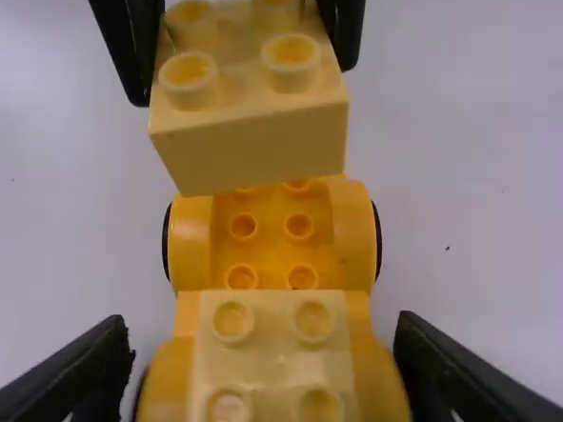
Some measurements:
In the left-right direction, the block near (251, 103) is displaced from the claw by 2 mm left.
